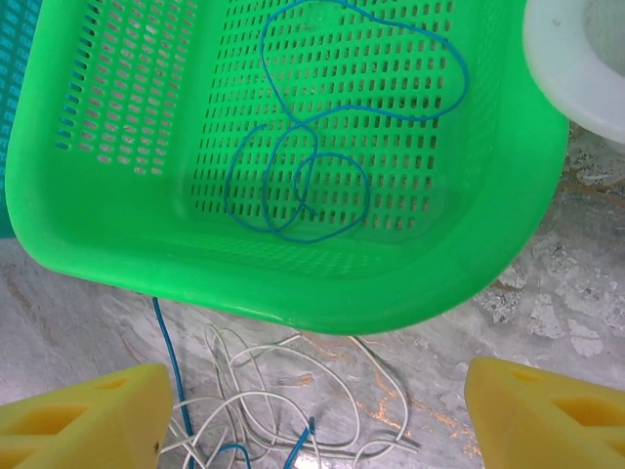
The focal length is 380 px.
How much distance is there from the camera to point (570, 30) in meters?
0.10

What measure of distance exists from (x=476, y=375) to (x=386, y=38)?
20.7 cm

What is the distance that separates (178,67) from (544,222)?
260 mm

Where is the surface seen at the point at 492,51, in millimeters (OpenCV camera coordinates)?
(73, -75, 154)

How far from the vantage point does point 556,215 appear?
0.599ft

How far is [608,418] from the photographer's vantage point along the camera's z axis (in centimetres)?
6.8

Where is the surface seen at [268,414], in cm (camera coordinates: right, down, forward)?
(-2.7, 10.7, 22.7)

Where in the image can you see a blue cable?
(304, 180)

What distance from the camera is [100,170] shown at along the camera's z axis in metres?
0.24

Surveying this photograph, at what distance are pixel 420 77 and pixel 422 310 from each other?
0.16 metres

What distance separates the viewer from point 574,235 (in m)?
0.18

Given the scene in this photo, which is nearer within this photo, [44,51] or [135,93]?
[44,51]

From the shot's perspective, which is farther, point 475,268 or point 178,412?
point 178,412

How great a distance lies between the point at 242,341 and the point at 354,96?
0.17 m

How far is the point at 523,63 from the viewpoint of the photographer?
10.7 cm

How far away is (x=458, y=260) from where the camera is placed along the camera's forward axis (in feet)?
0.35

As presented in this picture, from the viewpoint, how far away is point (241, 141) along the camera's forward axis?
0.26m

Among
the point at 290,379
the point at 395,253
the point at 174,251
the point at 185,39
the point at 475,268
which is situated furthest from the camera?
the point at 185,39
